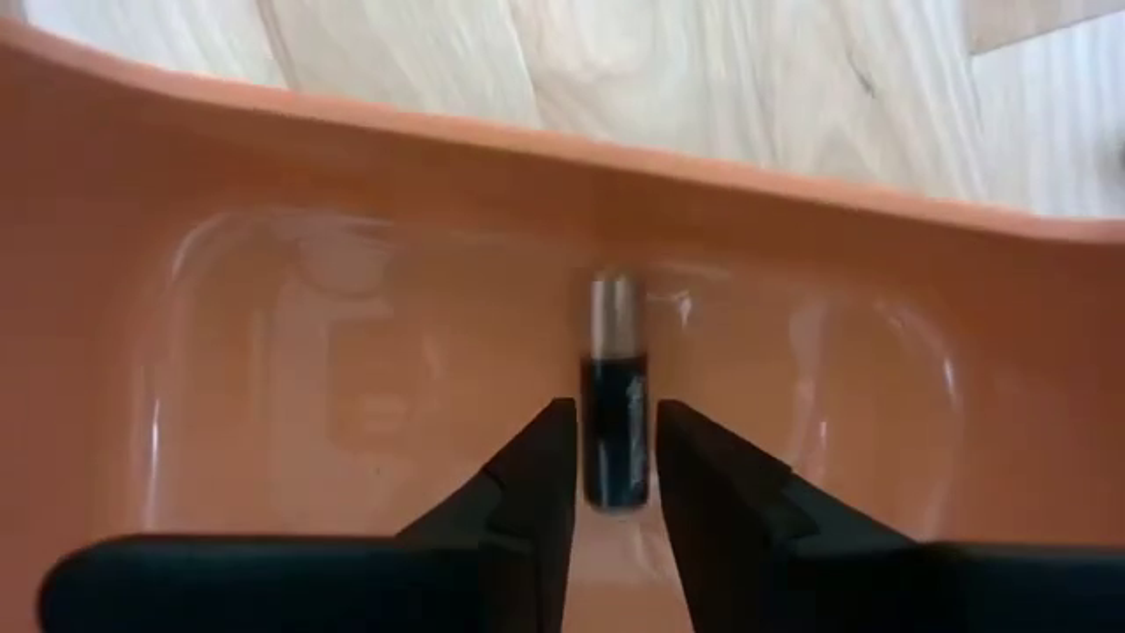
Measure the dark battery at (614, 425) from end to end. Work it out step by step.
True size ≈ 4.9 cm
Edges: (611, 275), (617, 512)
Apparent size = sqrt((617 - 611)^2 + (512 - 275)^2) = 237 px
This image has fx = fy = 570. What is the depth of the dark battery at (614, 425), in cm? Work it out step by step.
Depth = focal length * true size / apparent size = 570 * 4.9 / 237 = 11.8 cm
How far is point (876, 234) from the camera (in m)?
0.119
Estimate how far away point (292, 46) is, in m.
0.116
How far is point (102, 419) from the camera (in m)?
0.122
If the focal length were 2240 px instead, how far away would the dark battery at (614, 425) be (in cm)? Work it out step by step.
Depth = focal length * true size / apparent size = 2240 * 4.9 / 237 = 46.3 cm
